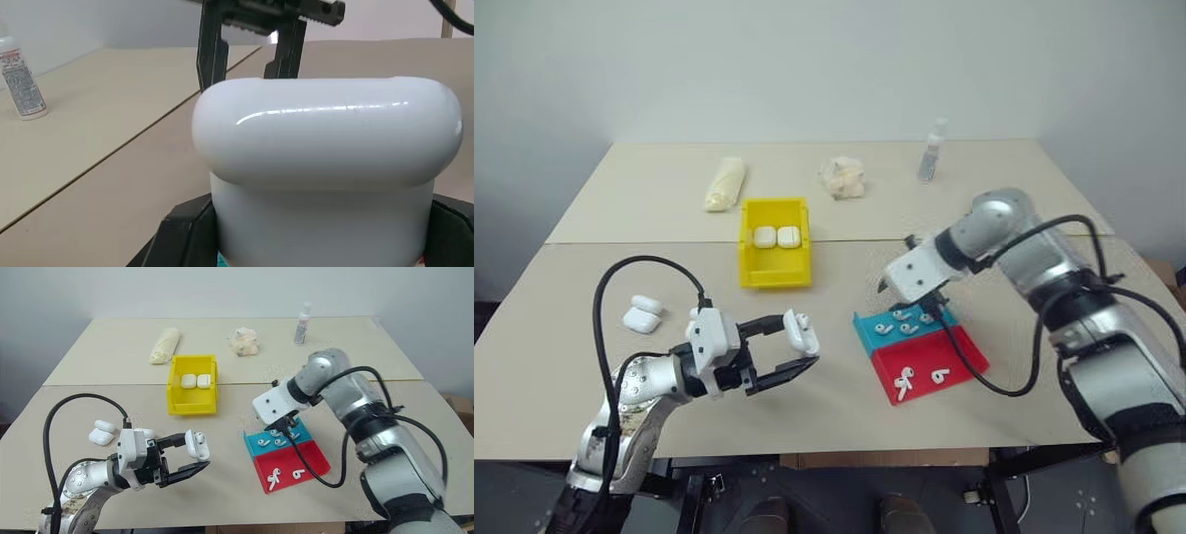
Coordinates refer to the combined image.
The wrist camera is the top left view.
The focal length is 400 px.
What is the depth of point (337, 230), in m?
0.087
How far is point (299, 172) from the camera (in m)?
0.074
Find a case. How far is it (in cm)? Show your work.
Pixel: (325, 183)
Edge pixels: (211, 182), (434, 181)
Size in pixels = √((434 - 211)² + (182 - 181)²) = 223 px
True size ≈ 4.6 cm
Depth = focal length · true size / size in pixels = 400 · 4.6 / 223 = 8.3 cm
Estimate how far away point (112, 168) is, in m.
0.378
